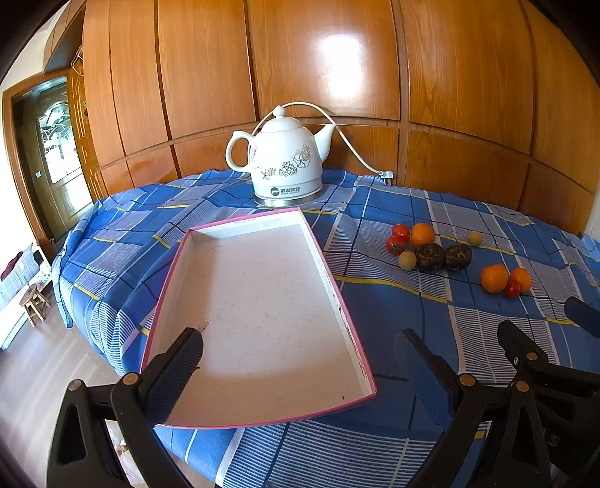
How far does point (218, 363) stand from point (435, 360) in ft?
0.59

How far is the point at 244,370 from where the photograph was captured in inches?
7.20

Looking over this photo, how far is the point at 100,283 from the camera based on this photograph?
30.3cm

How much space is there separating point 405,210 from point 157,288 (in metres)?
0.44

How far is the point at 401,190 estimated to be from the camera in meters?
0.48

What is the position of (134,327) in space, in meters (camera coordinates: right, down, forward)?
(-0.198, 0.079, 0.218)

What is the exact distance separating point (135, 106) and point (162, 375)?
1.06 metres

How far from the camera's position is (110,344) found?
8.19 inches

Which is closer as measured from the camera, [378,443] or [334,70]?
[378,443]

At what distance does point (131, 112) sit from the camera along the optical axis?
0.62m

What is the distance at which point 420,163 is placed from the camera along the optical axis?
1.573 feet

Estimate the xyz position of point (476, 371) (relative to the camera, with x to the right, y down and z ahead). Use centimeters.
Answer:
(16.3, 10.0, 14.6)

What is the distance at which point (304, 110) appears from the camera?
1.632ft

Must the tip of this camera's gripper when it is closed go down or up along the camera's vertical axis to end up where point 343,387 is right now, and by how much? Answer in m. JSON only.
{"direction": "down", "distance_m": 0.066}

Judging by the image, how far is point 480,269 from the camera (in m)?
0.26

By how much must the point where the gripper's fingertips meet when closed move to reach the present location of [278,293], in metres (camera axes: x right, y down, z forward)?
(-0.022, 0.001, 0.126)

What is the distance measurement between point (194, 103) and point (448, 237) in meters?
0.78

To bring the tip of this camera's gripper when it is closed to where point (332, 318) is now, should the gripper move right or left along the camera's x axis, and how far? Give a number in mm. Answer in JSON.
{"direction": "right", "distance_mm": 34}

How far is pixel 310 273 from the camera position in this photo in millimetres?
276

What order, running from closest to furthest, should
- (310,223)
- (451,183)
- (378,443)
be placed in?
1. (378,443)
2. (310,223)
3. (451,183)

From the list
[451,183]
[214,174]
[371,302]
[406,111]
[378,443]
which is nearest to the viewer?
[378,443]

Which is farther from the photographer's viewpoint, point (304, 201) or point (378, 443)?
point (304, 201)

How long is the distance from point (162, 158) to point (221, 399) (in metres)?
0.91

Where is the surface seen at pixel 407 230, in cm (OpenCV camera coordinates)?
(16.0, -4.6, 31.1)

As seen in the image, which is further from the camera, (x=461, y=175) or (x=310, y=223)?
(x=461, y=175)

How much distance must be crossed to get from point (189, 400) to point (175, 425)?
2.8 cm

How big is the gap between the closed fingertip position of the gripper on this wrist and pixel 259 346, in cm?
9.2
